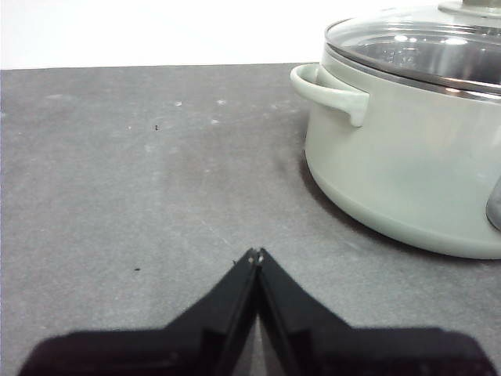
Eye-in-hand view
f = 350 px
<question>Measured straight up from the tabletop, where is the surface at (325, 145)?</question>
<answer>~2.6 inches</answer>
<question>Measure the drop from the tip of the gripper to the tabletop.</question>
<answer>~4.1 inches</answer>
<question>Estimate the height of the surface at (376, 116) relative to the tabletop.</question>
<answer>~4.2 inches</answer>
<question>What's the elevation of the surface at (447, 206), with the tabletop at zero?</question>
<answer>~2.4 inches</answer>
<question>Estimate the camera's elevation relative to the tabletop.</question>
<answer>~8.0 inches</answer>
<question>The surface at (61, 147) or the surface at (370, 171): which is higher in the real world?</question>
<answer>The surface at (370, 171)</answer>
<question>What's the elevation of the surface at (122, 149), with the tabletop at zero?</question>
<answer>~0.0 inches</answer>
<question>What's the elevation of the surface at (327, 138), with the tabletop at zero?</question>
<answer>~2.9 inches</answer>
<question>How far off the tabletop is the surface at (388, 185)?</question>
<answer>~2.5 inches</answer>
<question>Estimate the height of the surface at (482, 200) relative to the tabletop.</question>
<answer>~2.8 inches</answer>
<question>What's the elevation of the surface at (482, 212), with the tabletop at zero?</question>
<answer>~2.5 inches</answer>
